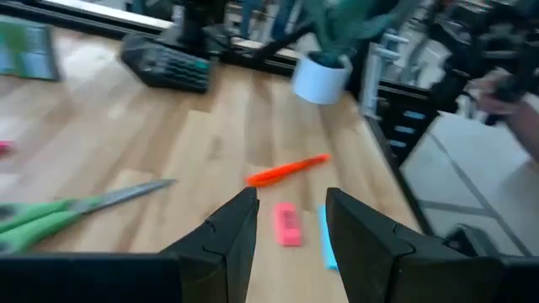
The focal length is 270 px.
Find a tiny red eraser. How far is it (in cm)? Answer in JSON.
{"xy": [286, 225], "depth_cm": 29.5}
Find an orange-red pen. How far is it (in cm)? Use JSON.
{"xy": [286, 171], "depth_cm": 35.3}
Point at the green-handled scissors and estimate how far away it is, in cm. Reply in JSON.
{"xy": [68, 211], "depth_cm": 24.4}
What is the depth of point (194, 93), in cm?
46.1
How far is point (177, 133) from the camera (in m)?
0.373
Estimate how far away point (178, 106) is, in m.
0.422
